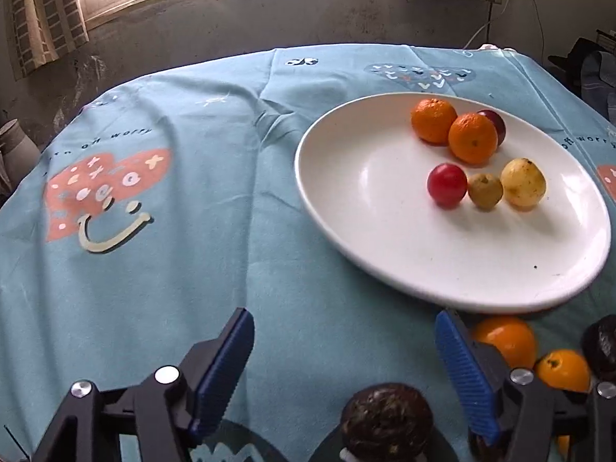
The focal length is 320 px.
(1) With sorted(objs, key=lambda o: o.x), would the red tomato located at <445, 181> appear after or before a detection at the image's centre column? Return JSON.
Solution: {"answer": "after"}
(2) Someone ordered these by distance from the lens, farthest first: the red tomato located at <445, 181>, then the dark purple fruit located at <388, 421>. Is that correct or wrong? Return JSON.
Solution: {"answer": "correct"}
